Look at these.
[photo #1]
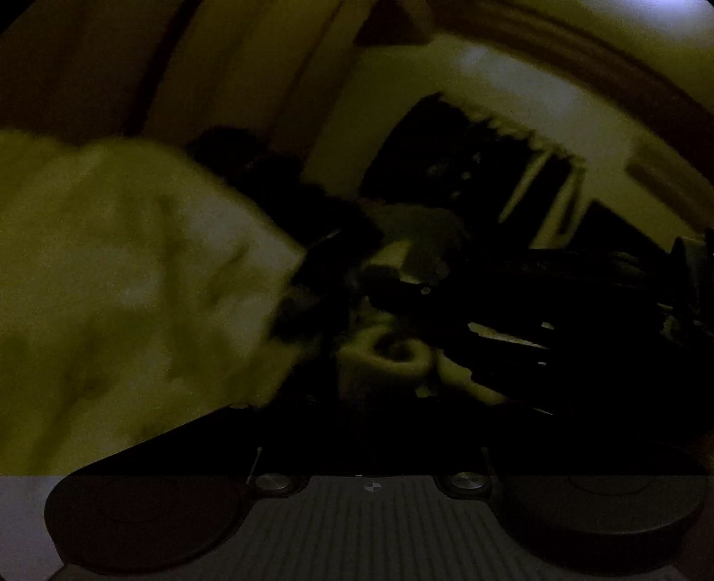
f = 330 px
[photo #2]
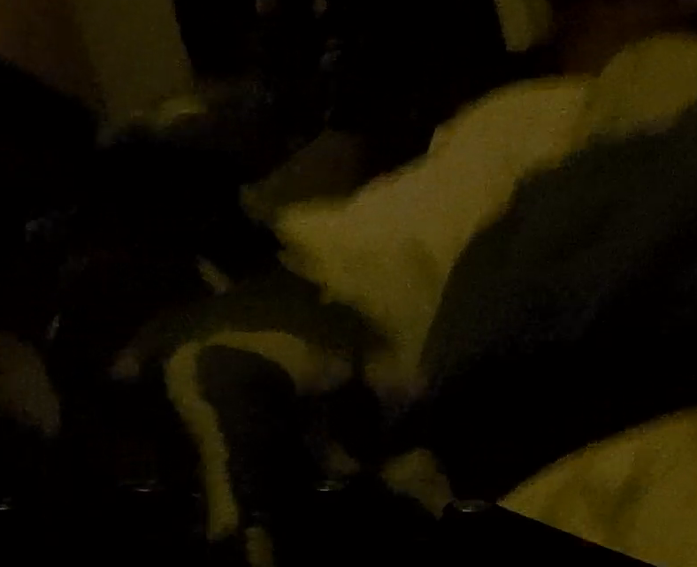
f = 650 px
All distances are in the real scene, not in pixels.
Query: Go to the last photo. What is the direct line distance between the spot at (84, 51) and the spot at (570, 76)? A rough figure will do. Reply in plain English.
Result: 2.1 m or so.
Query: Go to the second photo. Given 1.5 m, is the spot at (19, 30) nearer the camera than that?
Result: nope
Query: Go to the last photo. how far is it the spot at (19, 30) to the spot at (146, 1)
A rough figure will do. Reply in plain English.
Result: Somewhere around 0.6 m.
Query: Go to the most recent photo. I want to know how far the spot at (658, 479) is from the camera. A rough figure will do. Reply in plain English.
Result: 0.2 m.
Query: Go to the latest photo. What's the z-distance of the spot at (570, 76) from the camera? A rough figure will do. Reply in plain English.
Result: I'd say 1.8 m.
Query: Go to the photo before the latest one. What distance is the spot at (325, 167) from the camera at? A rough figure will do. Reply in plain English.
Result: About 2.5 m from the camera.
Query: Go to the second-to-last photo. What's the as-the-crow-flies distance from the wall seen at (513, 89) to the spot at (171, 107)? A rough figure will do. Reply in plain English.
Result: Best guess: 2.2 m.
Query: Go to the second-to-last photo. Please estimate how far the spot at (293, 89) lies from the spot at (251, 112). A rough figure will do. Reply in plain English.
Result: I'd say 0.3 m.
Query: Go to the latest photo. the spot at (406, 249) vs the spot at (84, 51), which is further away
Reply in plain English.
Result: The spot at (84, 51), by depth.
